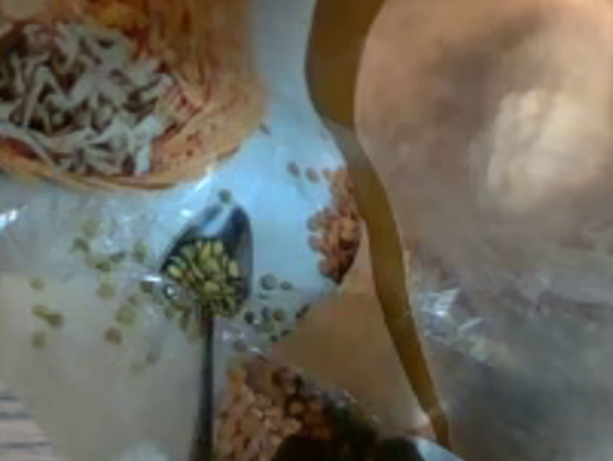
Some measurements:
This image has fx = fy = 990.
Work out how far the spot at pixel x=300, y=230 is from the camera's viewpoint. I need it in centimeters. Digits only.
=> 10.8
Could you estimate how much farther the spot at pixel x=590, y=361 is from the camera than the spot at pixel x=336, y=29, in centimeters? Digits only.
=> 2.5
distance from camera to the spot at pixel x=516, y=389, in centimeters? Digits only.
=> 12.6
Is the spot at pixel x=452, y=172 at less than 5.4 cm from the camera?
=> No
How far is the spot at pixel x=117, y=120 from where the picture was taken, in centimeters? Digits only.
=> 9.7
